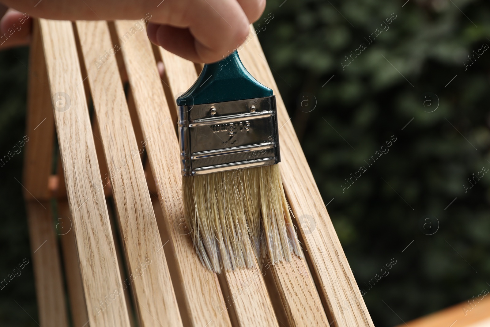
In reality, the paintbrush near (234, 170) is 5 cm wide.
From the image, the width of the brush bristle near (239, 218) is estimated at 6 cm.
